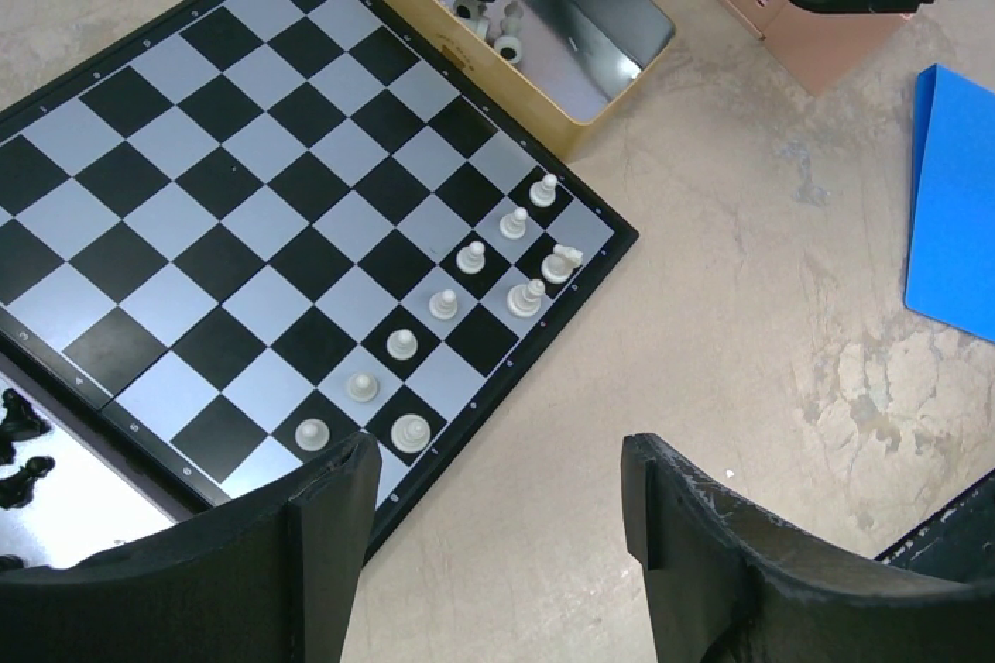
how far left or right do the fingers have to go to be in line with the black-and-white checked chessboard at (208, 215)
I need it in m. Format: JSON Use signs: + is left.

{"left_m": 0.164}

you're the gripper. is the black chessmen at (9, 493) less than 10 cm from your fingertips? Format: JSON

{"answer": false}

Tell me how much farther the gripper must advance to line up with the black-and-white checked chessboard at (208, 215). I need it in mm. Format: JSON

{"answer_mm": 180}

